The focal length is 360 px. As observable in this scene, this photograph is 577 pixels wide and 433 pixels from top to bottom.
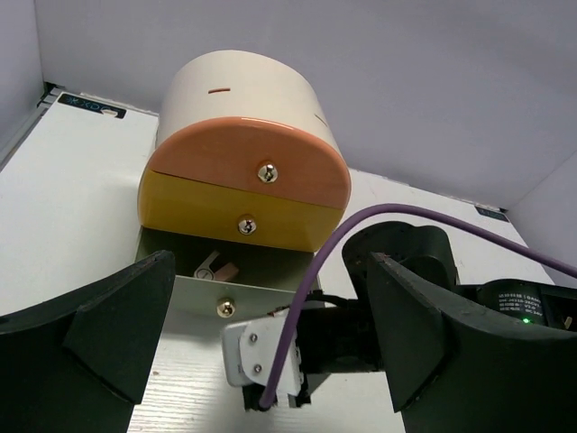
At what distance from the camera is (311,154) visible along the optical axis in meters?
0.34

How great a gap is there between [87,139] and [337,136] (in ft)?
1.63

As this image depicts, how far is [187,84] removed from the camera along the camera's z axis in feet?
1.27

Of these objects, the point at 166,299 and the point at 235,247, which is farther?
the point at 235,247

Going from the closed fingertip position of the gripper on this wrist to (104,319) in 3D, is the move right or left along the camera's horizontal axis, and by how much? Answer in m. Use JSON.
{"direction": "left", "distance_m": 0.042}

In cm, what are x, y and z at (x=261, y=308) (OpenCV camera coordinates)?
(-2.4, 10.6, 42.5)

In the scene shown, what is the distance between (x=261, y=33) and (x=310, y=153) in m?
0.40

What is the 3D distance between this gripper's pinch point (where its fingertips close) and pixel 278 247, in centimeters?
28.5

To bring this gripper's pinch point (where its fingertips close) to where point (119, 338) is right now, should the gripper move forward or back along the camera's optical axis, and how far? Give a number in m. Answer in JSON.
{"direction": "back", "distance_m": 0.048}

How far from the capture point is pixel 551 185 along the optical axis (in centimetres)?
91.2

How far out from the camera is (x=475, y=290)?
0.27 meters

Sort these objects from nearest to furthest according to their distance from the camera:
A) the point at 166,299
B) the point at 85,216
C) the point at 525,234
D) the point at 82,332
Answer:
the point at 82,332, the point at 166,299, the point at 85,216, the point at 525,234

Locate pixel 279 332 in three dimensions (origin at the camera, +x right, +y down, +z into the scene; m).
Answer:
(-0.001, 0.075, 0.238)

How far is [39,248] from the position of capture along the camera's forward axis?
0.43m

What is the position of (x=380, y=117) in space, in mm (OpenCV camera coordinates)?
(216, -222, 767)

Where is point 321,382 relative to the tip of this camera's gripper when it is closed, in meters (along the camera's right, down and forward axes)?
(0.040, 0.123, 0.155)

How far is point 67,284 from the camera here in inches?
16.29

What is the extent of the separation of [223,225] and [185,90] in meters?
0.15

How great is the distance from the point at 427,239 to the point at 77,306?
0.20m

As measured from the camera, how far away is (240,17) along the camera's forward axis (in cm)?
60.8

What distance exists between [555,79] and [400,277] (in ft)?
2.87

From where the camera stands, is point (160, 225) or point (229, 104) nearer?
point (229, 104)

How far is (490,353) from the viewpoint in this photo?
0.197 ft

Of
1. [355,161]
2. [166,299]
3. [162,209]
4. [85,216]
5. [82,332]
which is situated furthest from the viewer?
[355,161]

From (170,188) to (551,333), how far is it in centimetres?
33.1

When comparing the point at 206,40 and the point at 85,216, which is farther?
the point at 206,40

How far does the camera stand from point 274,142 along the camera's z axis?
0.33m
